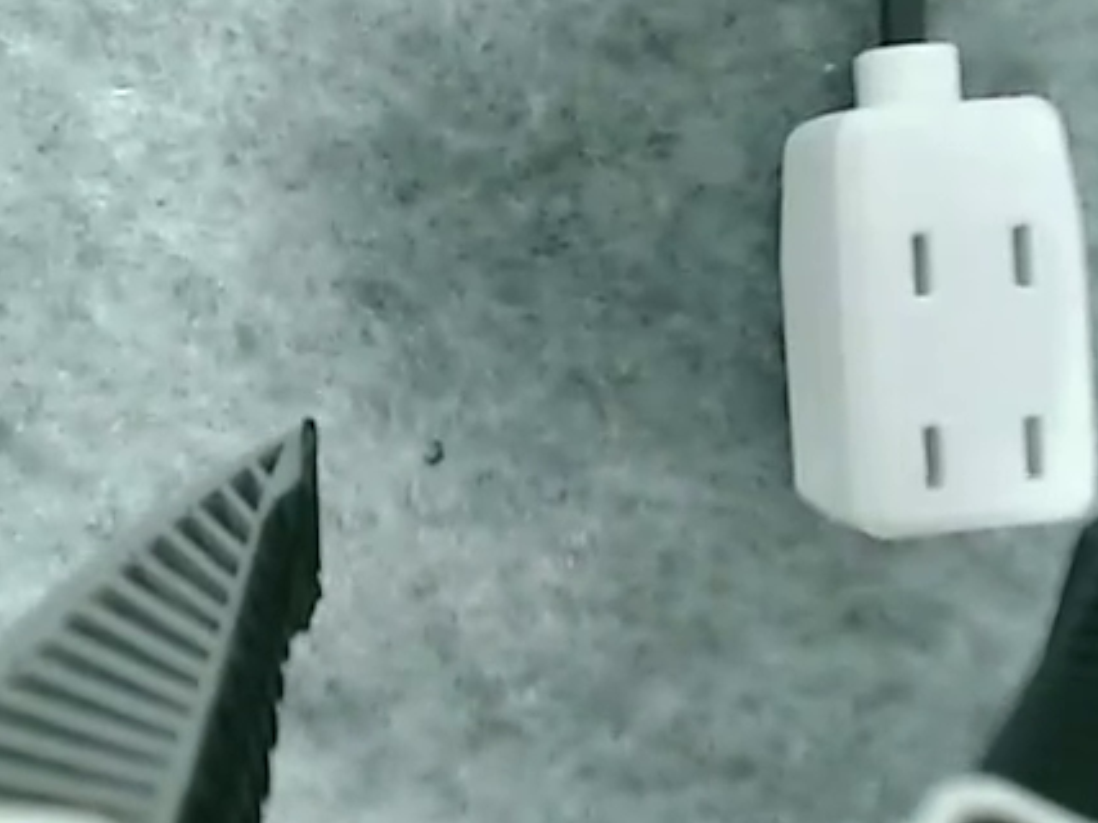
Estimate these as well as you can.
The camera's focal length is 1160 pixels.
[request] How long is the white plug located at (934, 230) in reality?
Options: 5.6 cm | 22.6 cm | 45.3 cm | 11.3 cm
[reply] 5.6 cm
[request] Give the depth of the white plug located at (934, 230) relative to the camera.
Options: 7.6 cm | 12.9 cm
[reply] 12.9 cm
